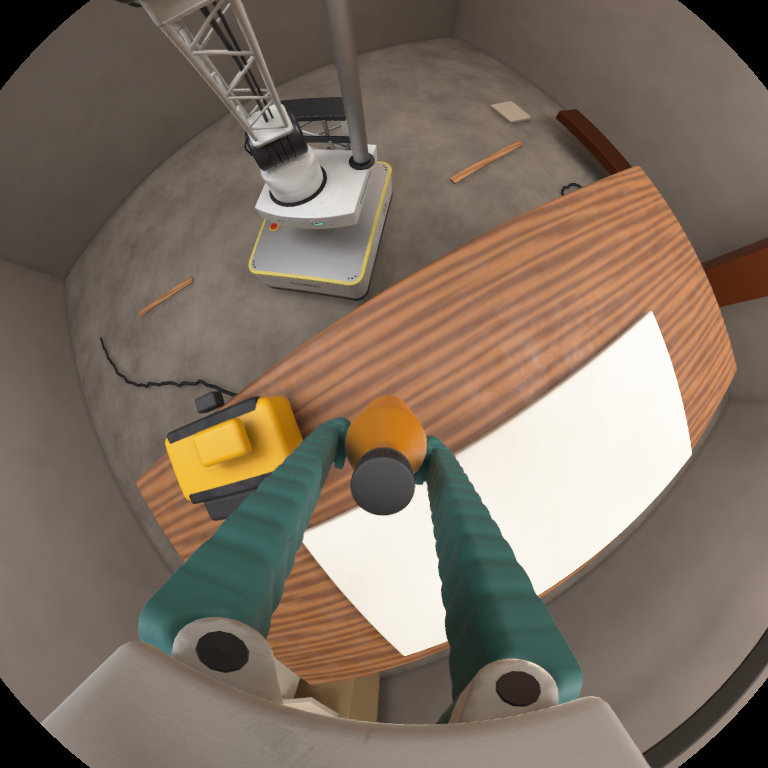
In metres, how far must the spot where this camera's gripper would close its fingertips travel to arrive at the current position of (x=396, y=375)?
0.27

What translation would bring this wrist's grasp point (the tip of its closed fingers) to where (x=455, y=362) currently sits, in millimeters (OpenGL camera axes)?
(137, 110, -247)

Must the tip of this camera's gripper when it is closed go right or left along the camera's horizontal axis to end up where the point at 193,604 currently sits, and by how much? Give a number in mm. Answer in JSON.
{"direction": "left", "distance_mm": 39}

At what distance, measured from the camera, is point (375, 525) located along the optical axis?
1.713 ft

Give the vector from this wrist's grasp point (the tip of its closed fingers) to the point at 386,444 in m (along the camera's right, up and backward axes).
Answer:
(0.003, 0.030, 0.110)

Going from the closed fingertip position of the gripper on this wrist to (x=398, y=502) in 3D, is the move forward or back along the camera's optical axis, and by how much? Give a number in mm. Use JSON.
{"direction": "back", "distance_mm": 152}

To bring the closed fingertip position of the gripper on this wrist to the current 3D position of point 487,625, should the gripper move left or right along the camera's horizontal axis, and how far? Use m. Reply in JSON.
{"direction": "right", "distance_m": 0.028}

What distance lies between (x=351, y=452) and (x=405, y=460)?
0.254ft

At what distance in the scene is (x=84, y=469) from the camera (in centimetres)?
116.2

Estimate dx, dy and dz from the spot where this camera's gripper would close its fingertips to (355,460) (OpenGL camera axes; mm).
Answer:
(-20, 12, 84)

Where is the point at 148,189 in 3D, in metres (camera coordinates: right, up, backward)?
(-1.878, 1.551, -1.404)

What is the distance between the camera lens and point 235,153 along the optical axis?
1.38 m

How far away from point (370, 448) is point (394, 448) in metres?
0.02

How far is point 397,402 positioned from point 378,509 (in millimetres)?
161

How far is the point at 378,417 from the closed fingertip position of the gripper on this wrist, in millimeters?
85

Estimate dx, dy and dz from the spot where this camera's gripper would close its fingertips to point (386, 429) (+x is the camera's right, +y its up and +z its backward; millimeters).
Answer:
(3, 36, 90)

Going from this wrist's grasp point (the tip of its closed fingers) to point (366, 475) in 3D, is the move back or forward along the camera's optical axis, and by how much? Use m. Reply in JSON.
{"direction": "back", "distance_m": 0.152}

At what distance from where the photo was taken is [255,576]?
5.7 cm

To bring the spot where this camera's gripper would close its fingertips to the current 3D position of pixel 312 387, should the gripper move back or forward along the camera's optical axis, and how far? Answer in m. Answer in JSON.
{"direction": "forward", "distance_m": 0.256}

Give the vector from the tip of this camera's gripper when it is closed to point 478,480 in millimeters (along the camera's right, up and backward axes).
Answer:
(181, -116, -221)
